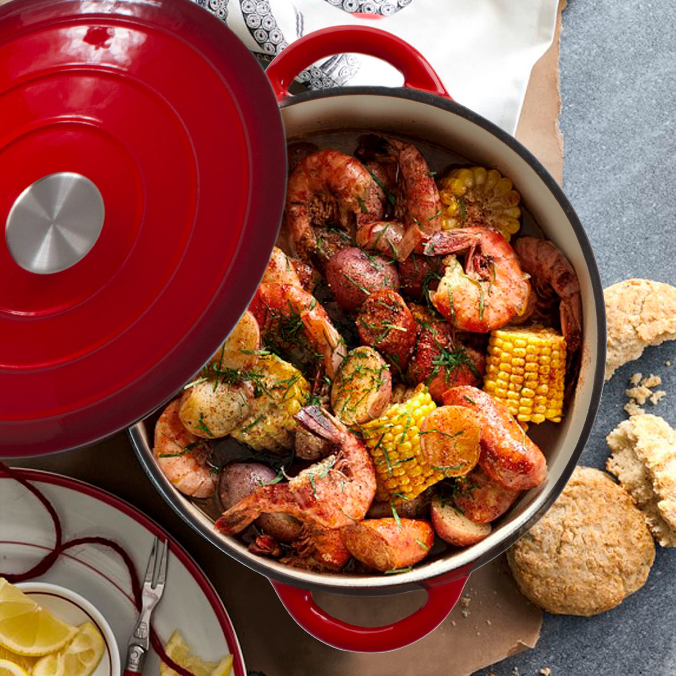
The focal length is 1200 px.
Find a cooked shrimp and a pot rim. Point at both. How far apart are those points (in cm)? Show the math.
Cooked shrimp: pixel (316, 483), depth ≈ 63.4 cm
Pot rim: pixel (470, 553), depth ≈ 66.2 cm
Gap across the image ≈ 9.4 cm
Depth gap = 66.2 − 63.4 = 2.8 cm
Distance = √(gap across the image² + depth gap²) = √(9.4² + 2.8²) = 9.8 cm
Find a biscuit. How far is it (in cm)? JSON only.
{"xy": [584, 548], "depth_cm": 73.2}
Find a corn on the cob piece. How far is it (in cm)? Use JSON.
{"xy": [401, 448], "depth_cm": 65.2}
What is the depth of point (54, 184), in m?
0.52
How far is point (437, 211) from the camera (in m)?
0.68
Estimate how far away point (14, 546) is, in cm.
71.8
